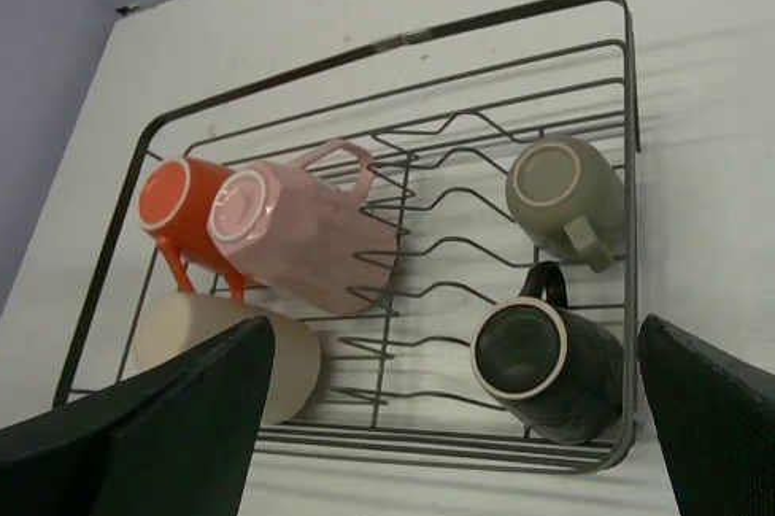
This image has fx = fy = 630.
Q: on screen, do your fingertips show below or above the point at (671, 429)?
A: The fingertips appear above the point at (671, 429) in the frame.
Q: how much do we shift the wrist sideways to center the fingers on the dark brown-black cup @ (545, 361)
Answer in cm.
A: In the left-right direction, the dark brown-black cup @ (545, 361) is displaced from the claw by 4.1 cm to the right.
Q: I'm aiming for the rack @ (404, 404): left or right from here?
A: To grasp the rack @ (404, 404), the jaws have to slide left.
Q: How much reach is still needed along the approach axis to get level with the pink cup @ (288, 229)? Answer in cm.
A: The remaining forward travel before the fingers are even with the pink cup @ (288, 229) is 15.8 cm.
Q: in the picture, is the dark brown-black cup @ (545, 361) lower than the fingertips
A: Yes.
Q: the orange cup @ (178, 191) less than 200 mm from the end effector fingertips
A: No.
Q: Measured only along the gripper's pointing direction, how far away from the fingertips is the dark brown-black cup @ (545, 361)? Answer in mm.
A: Depth-wise, along the approach, the dark brown-black cup @ (545, 361) lies in front of the fingers by 54 mm.
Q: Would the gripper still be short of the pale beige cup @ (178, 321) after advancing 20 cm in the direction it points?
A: No.
